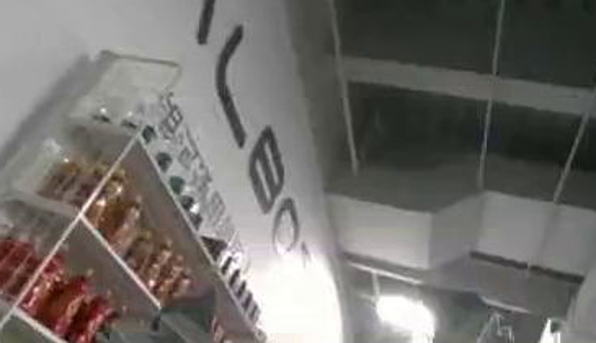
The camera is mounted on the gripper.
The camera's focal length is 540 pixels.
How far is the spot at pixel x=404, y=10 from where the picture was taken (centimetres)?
417.2 centimetres

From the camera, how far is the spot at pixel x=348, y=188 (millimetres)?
5085 millimetres

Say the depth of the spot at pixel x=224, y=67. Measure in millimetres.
2891 millimetres

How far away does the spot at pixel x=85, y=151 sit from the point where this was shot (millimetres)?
1835 millimetres

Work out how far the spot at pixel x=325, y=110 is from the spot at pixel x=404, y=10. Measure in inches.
40.9 inches

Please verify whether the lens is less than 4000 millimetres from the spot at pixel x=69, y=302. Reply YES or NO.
YES

